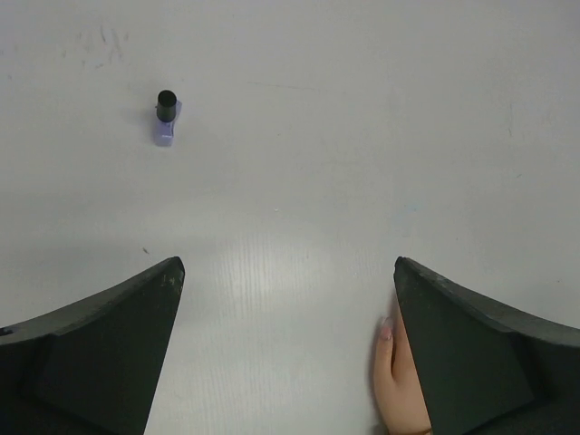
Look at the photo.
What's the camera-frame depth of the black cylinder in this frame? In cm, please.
Looks like 29.7 cm.
